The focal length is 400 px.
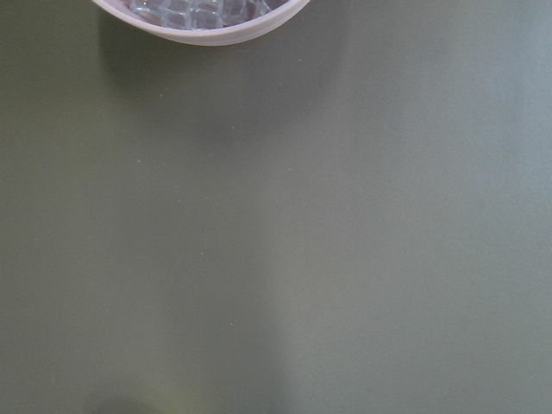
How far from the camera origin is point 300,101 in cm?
32.1

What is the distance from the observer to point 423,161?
31.9 centimetres

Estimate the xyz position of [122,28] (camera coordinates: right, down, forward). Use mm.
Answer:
(-126, -145, 324)

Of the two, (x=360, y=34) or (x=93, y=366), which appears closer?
(x=360, y=34)

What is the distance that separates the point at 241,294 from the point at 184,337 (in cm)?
6.1

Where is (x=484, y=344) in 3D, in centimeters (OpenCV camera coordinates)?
(16.9, 11.3, 32.5)

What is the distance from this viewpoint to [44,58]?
329 mm

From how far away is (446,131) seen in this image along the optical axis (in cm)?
31.7

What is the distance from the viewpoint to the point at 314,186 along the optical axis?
1.064 feet

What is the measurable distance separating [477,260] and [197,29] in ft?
0.906

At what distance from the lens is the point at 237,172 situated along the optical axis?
0.327m

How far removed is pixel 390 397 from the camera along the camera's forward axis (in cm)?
33.1

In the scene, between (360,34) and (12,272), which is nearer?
(360,34)

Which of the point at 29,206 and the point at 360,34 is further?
the point at 29,206

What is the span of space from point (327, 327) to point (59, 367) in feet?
0.763

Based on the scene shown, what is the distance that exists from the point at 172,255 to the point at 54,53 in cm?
19.3

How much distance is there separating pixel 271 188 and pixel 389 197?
0.096 m

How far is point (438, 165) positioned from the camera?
318 mm

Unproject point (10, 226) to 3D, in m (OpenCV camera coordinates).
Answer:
(-0.227, 0.018, 0.339)

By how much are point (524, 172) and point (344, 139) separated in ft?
0.475

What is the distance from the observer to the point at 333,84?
12.55 inches
